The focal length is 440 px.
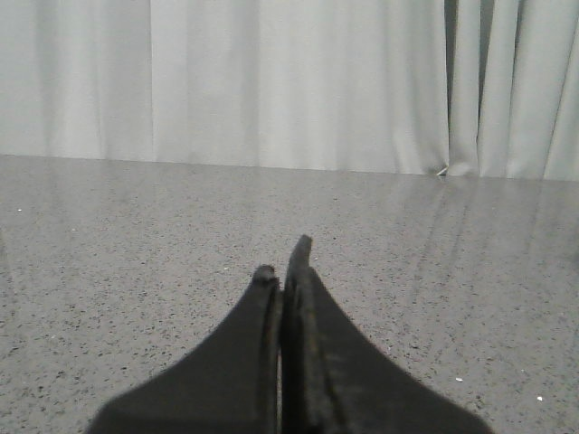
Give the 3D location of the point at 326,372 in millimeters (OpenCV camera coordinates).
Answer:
(5, 26, 67)

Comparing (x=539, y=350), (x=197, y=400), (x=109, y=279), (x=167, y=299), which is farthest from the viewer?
(x=109, y=279)

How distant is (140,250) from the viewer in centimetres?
42.7

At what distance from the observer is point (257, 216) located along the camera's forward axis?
538 millimetres

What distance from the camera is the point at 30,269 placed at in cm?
37.7

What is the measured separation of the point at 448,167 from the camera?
805mm

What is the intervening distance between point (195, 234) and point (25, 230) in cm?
17.3

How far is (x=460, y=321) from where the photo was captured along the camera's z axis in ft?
1.08

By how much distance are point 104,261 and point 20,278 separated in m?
0.07

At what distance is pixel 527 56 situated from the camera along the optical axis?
75.8cm

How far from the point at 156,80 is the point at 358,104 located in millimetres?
347

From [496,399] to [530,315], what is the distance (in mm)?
116

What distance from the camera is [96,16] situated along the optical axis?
72.0 cm

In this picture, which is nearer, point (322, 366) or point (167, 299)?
point (322, 366)

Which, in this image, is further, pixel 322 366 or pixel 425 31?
pixel 425 31

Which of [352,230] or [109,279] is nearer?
[109,279]

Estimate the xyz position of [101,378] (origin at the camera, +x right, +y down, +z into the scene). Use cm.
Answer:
(-10.7, 10.3, 25.3)

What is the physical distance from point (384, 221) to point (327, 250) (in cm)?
12.5

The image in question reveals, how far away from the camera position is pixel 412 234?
0.51 meters

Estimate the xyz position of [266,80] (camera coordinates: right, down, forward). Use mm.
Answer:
(-41, -199, 754)

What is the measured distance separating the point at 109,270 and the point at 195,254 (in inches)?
3.03

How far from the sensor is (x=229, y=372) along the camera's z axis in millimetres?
65

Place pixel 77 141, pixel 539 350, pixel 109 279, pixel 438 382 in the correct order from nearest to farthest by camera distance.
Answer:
pixel 438 382 < pixel 539 350 < pixel 109 279 < pixel 77 141
